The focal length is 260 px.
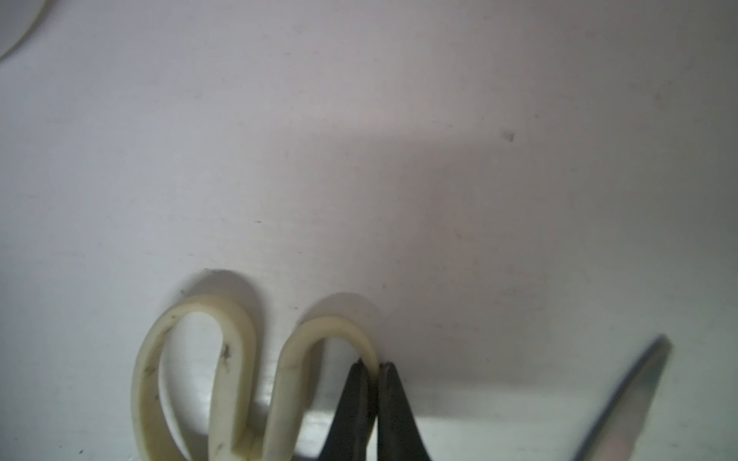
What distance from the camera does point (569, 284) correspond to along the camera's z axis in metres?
0.091

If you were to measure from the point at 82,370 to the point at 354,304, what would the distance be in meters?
0.099

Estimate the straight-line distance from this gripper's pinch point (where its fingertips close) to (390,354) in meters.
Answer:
0.012

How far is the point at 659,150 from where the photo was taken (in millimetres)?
88

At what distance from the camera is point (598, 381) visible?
0.307 ft

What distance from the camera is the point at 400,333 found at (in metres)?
0.093

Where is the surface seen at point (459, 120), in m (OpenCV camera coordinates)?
(0.031, -0.034, 0.087)

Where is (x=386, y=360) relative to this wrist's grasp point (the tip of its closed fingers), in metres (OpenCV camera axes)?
(0.006, -0.007, -0.002)

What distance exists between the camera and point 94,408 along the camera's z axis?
93 millimetres

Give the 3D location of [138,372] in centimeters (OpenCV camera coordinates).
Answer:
(-7.8, 4.6, 8.8)

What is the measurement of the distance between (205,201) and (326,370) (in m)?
0.069

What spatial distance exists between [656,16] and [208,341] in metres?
0.183

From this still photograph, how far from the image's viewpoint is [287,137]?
0.086 metres

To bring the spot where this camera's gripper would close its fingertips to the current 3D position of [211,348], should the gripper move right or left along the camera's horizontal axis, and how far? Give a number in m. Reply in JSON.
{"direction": "left", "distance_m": 0.056}

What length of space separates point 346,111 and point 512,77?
5.6 cm

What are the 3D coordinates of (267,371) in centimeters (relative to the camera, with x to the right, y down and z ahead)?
(-3.6, 4.8, 9.3)

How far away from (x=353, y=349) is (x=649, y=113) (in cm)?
12.6

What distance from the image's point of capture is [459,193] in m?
0.089

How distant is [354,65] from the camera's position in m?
0.085

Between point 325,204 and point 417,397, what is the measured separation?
0.239 feet

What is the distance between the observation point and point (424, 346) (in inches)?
3.66

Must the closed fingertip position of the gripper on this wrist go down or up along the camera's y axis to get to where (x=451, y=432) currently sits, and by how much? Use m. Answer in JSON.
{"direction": "down", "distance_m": 0.019}
